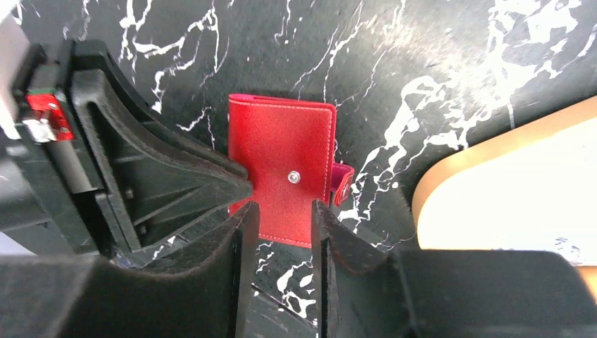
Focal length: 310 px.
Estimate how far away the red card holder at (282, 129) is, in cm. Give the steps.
Physical span ≈ 7.4 cm
Edge pixels: (248, 170), (353, 170)
Span in pixels = 353 − 248 = 105 px
Depth = focal length × physical span / span in pixels = 310 × 7.4 / 105 = 21.8 cm
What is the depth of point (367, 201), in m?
0.224
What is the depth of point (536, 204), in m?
0.183
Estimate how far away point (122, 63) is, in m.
0.233
